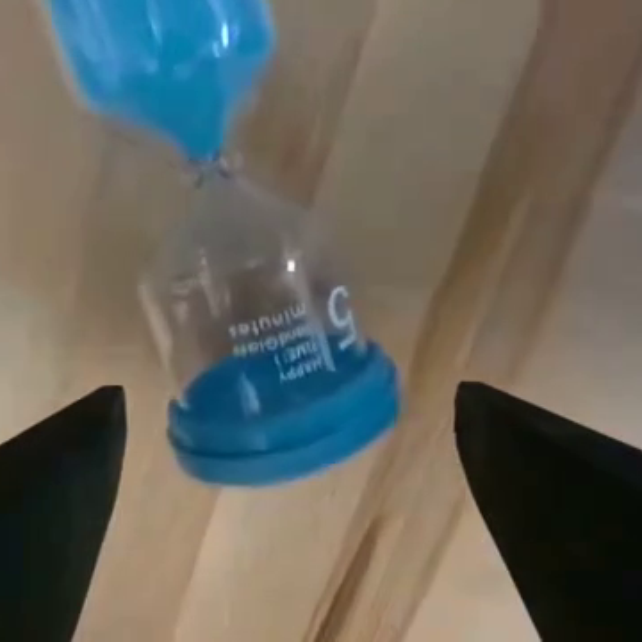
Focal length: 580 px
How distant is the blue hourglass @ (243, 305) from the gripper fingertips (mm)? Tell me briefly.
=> Approximately 24 mm.
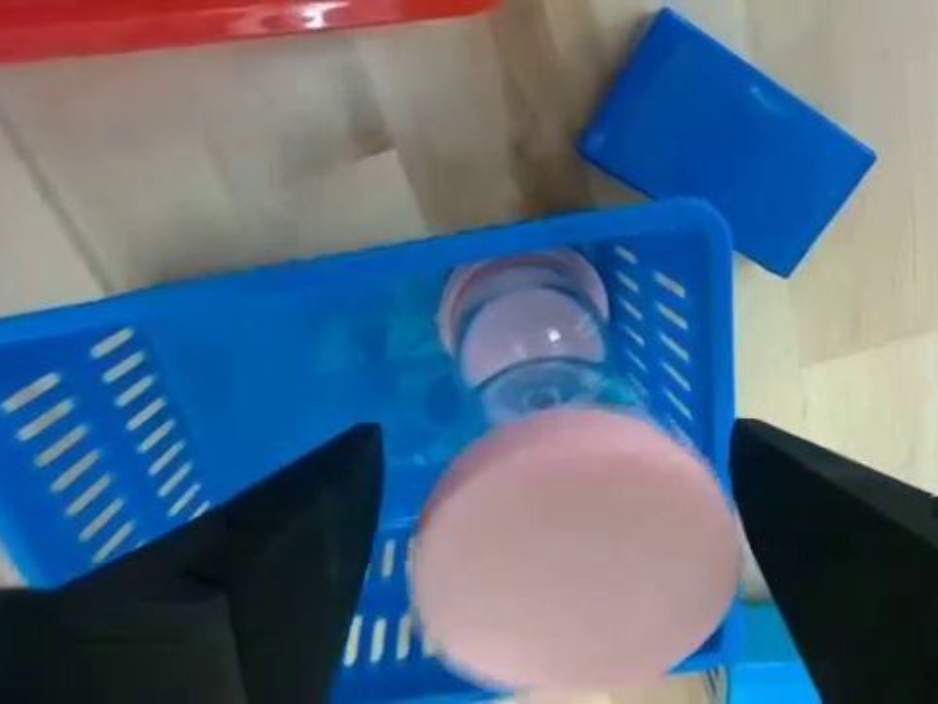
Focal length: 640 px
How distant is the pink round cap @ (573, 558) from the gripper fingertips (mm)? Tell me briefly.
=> Approximately 27 mm.
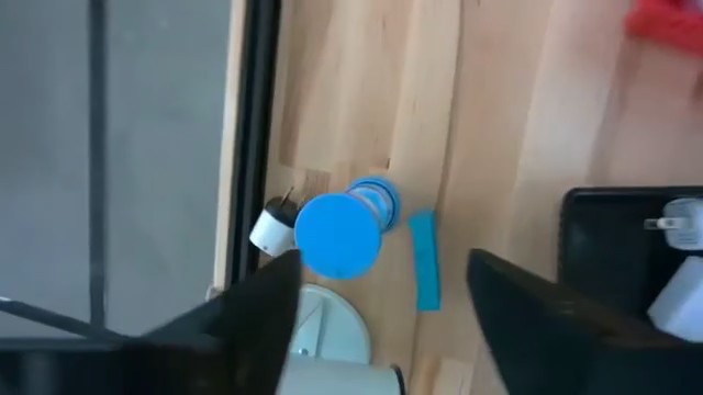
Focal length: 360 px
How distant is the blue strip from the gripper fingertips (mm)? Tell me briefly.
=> Approximately 131 mm.
